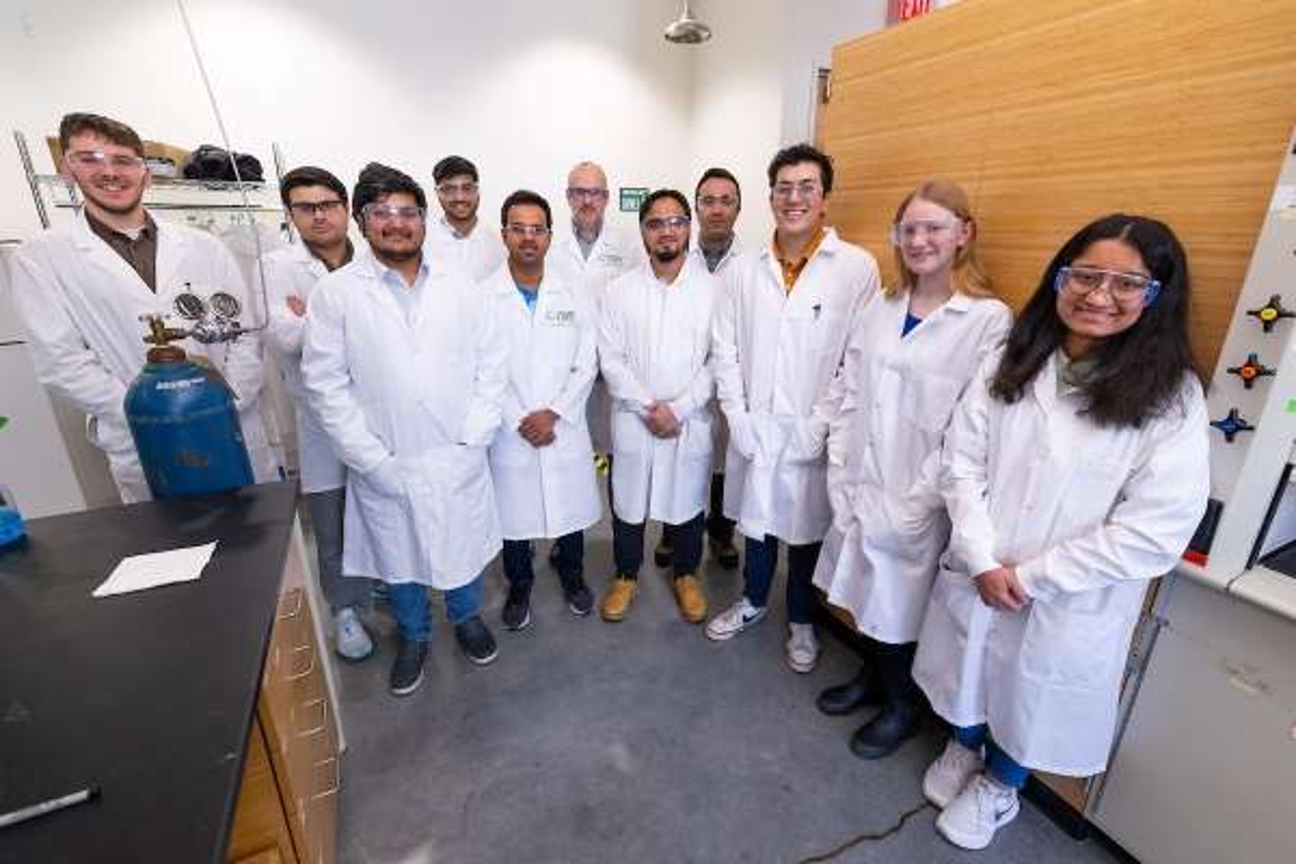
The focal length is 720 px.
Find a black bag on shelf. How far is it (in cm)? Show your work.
Position in the image: (221, 165)
Edge pixels: (186, 163), (264, 176)
Span in pixels = √((264 − 186)² + (176 − 163)²) = 79 px
Real span ≈ 31.9 cm
Distance = focal length × real span / span in pixels = 720 × 31.9 / 79 = 290.7 cm
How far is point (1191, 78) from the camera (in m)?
1.325
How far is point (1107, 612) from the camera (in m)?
1.394
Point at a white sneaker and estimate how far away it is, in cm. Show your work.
Position in the image: (977, 813)
Edge pixels: (945, 837), (1014, 789)
Span in pixels = √((1014 − 945)² + (837 − 789)²) = 84 px
Real span ≈ 19.2 cm
Distance = focal length × real span / span in pixels = 720 × 19.2 / 84 = 164.6 cm
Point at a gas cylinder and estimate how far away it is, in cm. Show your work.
Position in the image: (184, 424)
Edge pixels: (150, 322), (210, 491)
Span in pixels = √((210 − 150)² + (491 − 322)²) = 179 px
Real span ≈ 35.5 cm
Distance = focal length × real span / span in pixels = 720 × 35.5 / 179 = 142.8 cm
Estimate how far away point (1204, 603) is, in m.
1.390
